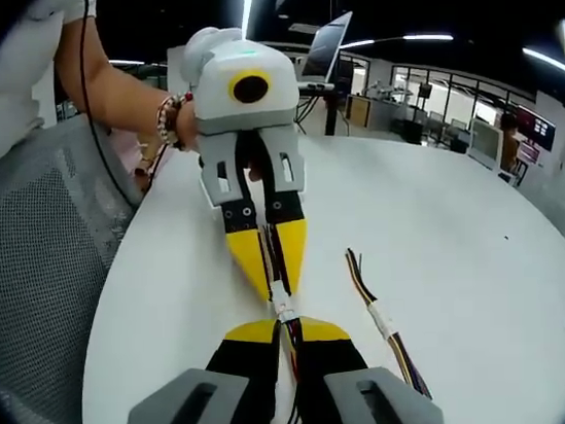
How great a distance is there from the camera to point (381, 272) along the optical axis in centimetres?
19.1

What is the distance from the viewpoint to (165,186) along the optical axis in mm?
320

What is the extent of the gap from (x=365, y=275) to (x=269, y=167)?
0.131m

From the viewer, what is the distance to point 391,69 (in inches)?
188.63

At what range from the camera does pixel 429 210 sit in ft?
0.962

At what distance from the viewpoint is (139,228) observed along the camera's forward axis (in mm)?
229

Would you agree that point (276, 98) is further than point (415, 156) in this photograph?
No

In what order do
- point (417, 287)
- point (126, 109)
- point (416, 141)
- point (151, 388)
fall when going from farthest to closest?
1. point (416, 141)
2. point (126, 109)
3. point (417, 287)
4. point (151, 388)

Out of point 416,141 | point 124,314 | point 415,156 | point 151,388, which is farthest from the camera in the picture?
point 416,141

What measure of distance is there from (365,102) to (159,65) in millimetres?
5373

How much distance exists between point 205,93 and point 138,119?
17.2cm

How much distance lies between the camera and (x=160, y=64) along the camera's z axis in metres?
4.190

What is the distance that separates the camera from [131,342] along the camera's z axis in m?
0.116

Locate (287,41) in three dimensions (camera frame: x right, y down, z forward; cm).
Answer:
(13.8, -462.1, 454.8)

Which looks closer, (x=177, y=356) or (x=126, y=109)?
(x=177, y=356)

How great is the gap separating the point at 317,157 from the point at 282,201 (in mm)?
319

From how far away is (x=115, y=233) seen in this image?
8.77 inches

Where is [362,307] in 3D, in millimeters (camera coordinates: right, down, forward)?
(67, 78, 159)

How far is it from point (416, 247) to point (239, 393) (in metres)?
0.246

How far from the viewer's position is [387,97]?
4.229 meters

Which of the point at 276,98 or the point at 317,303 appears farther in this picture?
the point at 317,303

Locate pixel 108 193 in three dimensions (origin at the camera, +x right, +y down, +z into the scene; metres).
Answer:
(-0.239, -0.029, 0.229)

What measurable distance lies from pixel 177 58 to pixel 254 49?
20.128ft
